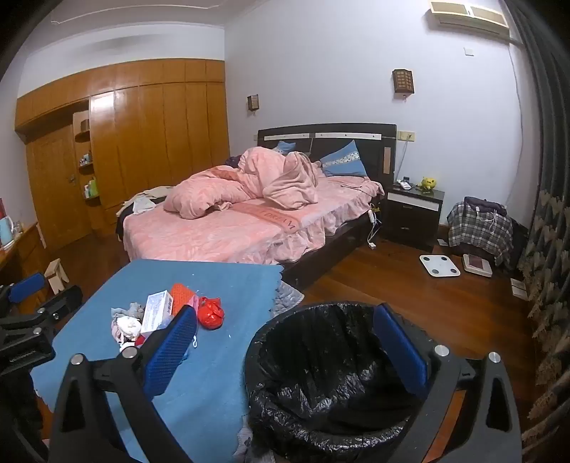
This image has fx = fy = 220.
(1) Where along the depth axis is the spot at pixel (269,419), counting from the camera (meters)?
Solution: approximately 0.221m
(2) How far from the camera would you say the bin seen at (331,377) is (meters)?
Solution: approximately 0.424m
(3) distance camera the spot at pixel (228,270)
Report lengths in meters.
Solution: approximately 0.626m
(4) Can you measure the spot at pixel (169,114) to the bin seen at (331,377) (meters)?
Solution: approximately 3.665m
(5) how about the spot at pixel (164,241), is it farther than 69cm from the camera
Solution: yep
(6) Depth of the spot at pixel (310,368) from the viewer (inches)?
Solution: approximately 17.1in
